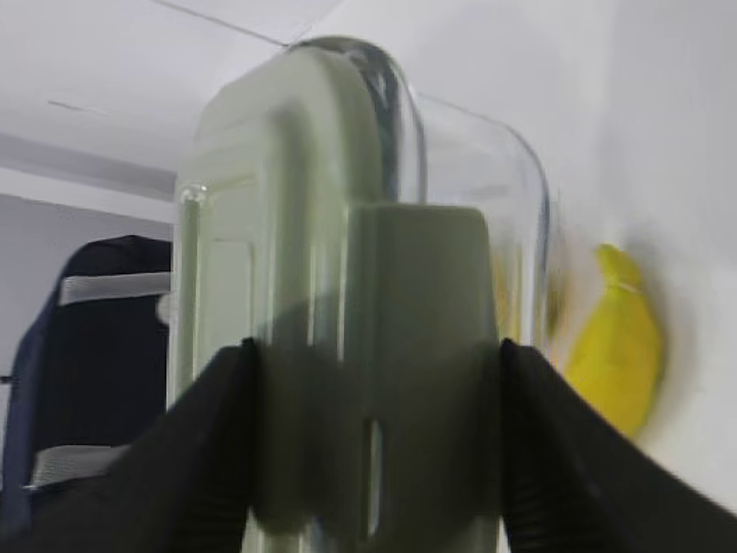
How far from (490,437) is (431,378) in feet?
0.051

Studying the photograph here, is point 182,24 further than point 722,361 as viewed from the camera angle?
Yes

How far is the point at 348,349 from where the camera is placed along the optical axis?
106mm

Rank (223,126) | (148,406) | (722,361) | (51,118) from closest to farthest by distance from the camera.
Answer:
(223,126) → (722,361) → (148,406) → (51,118)

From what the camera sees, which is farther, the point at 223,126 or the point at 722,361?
the point at 722,361

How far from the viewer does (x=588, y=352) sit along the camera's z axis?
29.6cm

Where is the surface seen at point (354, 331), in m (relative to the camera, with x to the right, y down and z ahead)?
(-0.002, 0.008, 0.106)

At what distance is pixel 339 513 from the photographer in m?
0.107

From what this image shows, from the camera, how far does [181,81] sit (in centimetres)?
90.8

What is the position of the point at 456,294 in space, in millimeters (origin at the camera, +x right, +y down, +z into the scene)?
(14, 3, 112)

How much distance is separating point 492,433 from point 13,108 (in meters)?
1.151

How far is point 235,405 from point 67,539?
3.3 centimetres

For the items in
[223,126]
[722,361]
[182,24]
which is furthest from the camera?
[182,24]

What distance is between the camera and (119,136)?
1156mm

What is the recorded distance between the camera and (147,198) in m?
1.395

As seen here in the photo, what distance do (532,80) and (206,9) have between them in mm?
440

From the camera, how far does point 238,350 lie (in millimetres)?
111

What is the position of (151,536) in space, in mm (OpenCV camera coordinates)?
(-20, 25, 67)

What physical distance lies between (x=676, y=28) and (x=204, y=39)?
59.5 cm

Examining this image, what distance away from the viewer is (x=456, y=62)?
0.479 m

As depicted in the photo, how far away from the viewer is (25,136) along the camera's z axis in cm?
120.4

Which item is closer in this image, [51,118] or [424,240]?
[424,240]

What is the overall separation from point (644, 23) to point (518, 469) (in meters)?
0.301
